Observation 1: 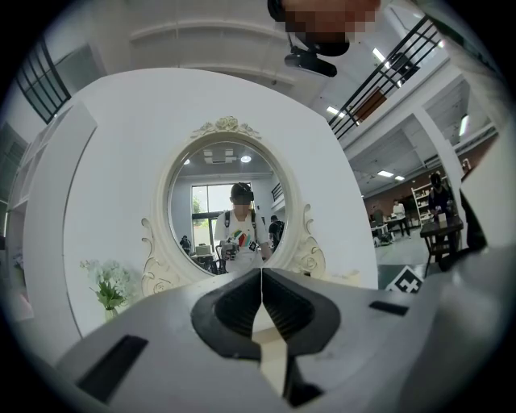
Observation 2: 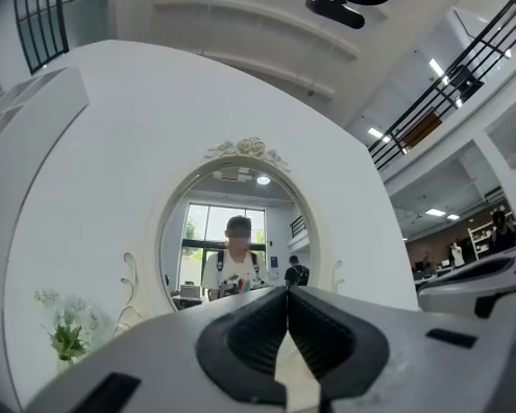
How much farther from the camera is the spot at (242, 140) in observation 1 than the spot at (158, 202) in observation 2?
3.8 inches.
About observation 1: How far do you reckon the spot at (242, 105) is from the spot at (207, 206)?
23.9 inches.
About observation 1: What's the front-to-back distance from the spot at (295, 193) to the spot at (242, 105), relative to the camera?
3.7 inches.
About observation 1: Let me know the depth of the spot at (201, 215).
16.4 inches.
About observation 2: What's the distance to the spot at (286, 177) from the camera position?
21.8 inches.
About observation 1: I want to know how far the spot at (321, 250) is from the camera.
18.1 inches.
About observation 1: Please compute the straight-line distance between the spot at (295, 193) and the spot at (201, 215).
14.6 inches.
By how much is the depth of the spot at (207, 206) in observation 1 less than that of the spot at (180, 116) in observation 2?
5.7 inches.
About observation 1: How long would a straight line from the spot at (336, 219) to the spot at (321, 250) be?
7.7 inches.
